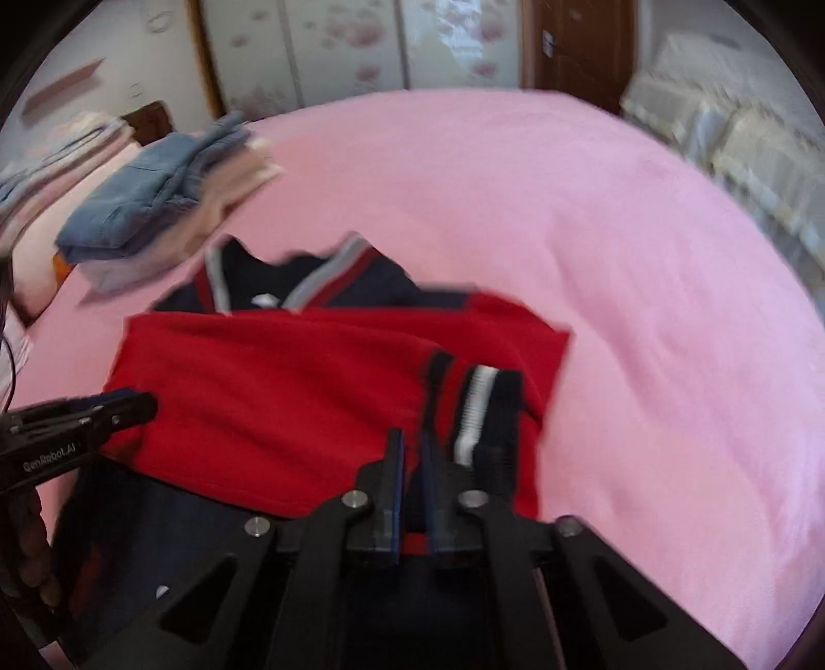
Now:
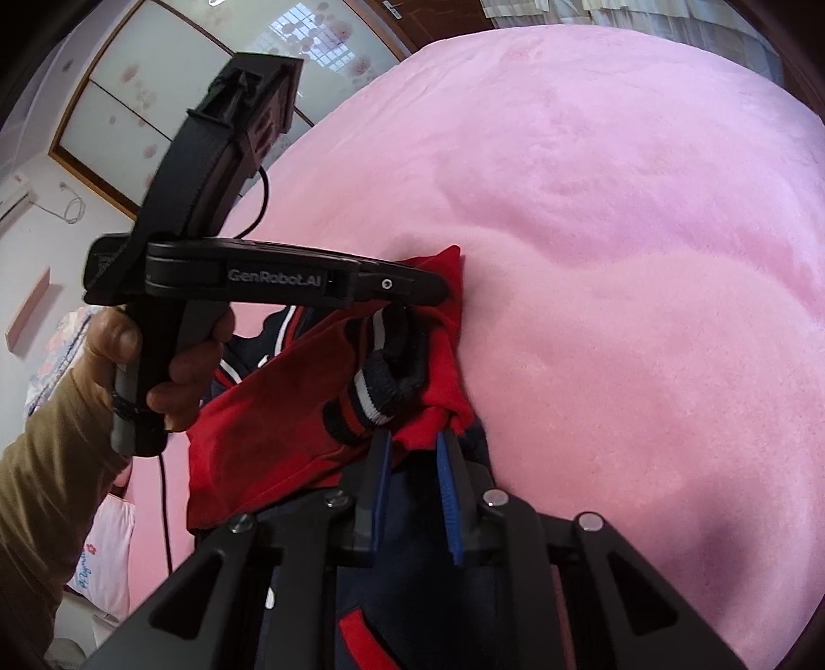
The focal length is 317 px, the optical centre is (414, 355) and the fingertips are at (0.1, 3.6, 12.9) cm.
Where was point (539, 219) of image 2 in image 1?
[645, 362]
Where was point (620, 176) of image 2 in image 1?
[716, 367]
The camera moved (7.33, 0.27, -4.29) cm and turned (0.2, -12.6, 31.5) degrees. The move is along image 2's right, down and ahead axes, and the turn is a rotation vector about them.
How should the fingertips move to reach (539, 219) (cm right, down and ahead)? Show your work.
In image 1: (645, 362)
Lens distortion: too large to triangulate
Depth: about 15.9 cm
Right of the camera: about 7.1 cm
Down from the camera: about -7.7 cm
Offset = (right, down, depth) - fingertips = (7.1, -7.7, 15.9) - (0.1, 3.6, 12.9) = (7.0, -11.3, 3.0) cm
Would closing now pinch that exact spot? no
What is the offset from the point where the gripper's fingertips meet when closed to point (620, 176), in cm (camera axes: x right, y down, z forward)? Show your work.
In image 1: (716, 367)
Lens distortion: too large to triangulate
Depth: about 13.4 cm
Right of the camera: about 12.0 cm
Down from the camera: about -10.5 cm
Offset = (right, down, depth) - fingertips = (12.0, -10.5, 13.4) - (0.1, 3.6, 12.9) = (11.9, -14.1, 0.5) cm
Would closing now pinch that exact spot? no
